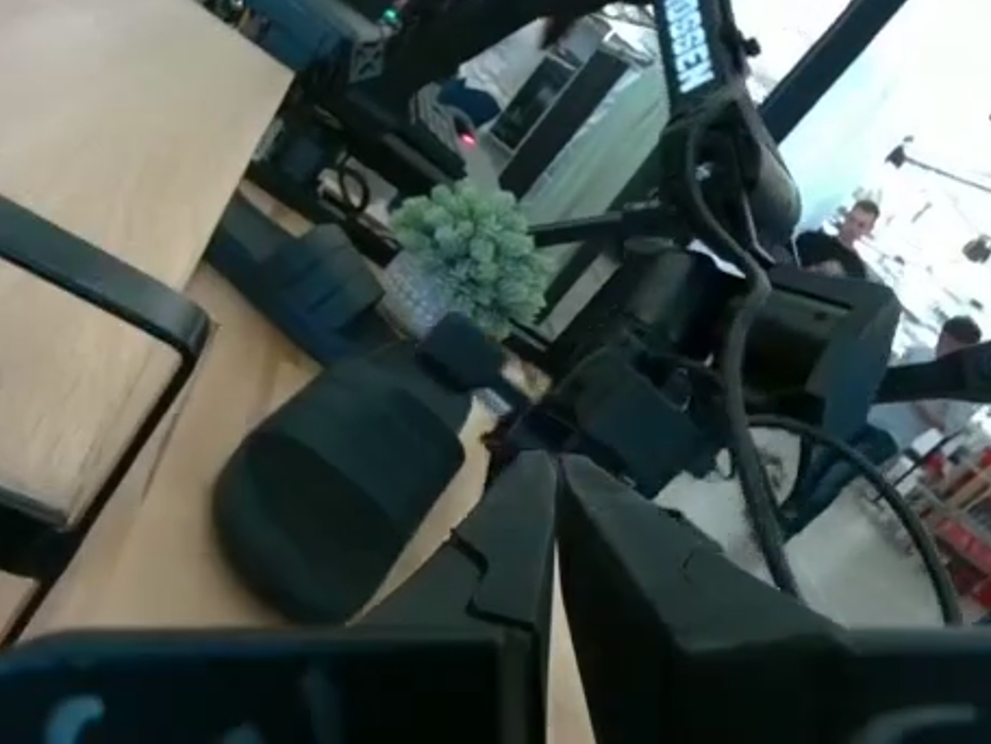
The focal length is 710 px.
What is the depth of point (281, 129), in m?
0.653
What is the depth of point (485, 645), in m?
0.034
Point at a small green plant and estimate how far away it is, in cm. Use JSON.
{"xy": [463, 225], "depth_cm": 58.4}
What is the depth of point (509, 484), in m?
0.091
